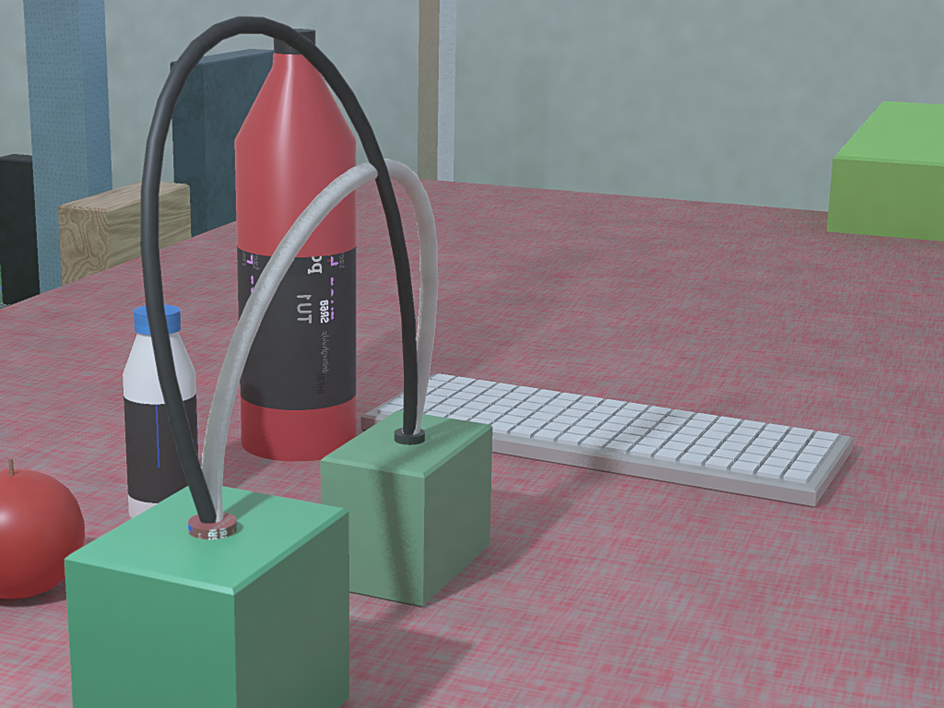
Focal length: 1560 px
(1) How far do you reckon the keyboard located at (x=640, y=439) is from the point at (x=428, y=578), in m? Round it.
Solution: 0.30
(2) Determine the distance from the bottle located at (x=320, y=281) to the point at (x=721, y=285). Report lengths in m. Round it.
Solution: 0.72
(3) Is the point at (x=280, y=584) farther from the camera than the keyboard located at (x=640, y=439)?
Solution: No.
